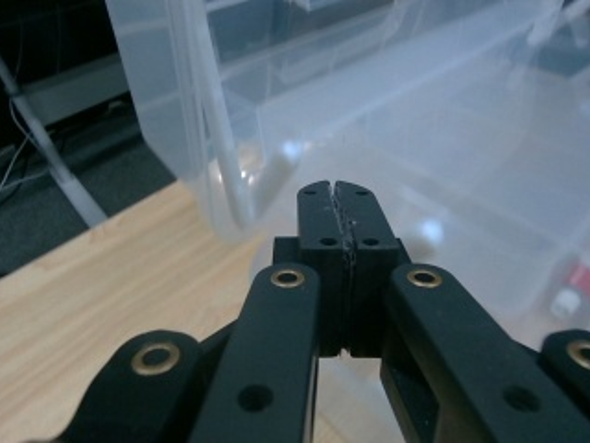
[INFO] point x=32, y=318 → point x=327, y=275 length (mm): 335
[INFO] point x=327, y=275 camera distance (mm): 88
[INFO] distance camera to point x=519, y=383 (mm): 52
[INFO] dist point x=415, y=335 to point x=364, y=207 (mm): 48
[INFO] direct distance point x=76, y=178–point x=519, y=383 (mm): 1763
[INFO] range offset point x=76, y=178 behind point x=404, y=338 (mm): 1497
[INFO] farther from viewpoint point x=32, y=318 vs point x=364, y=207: point x=32, y=318
